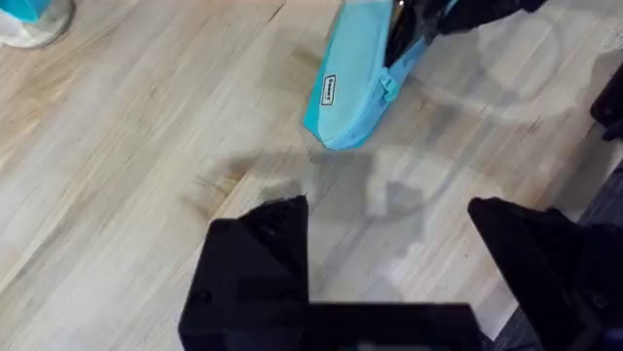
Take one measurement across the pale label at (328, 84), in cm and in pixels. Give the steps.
Actual span ≈ 3.3 cm
Edges: (326, 104), (330, 74)
Apparent span = √((330 - 326)² + (104 - 74)²) = 30 px
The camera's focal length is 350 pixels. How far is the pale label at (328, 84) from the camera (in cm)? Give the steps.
Depth = focal length · actual span / apparent span = 350 · 3.3 / 30 = 38.5 cm
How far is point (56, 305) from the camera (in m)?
0.41
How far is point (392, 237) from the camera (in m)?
0.43
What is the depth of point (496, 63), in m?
0.44
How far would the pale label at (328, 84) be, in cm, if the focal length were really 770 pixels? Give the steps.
Depth = focal length · actual span / apparent span = 770 · 3.3 / 30 = 84.7 cm
